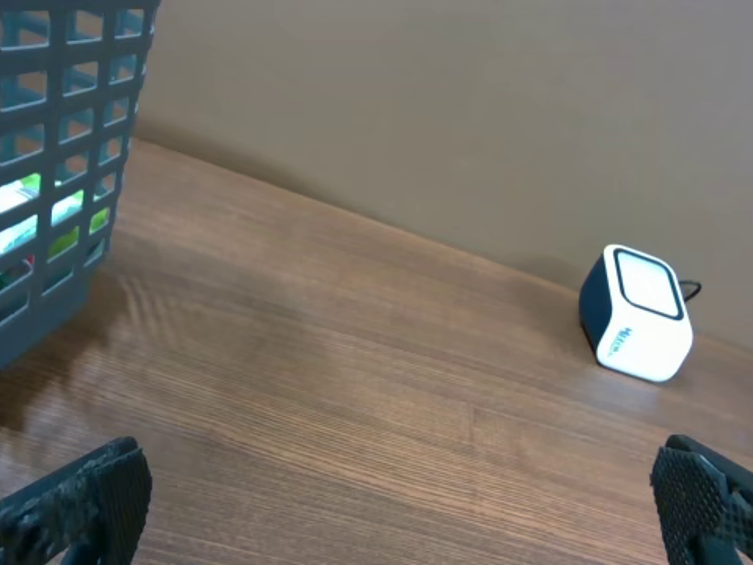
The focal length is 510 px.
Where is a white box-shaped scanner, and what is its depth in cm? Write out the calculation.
Pixel: (631, 305)
Edge pixels: (581, 295), (693, 332)
Apparent size = √((693 - 581)² + (332 - 295)²) = 118 px
Physical size ≈ 11.6 cm
Depth = focal length · physical size / apparent size = 510 · 11.6 / 118 = 50.1 cm
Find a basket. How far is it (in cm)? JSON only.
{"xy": [24, 69], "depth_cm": 19.0}
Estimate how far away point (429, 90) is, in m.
0.55
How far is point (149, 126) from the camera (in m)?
0.60
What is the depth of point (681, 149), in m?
0.56
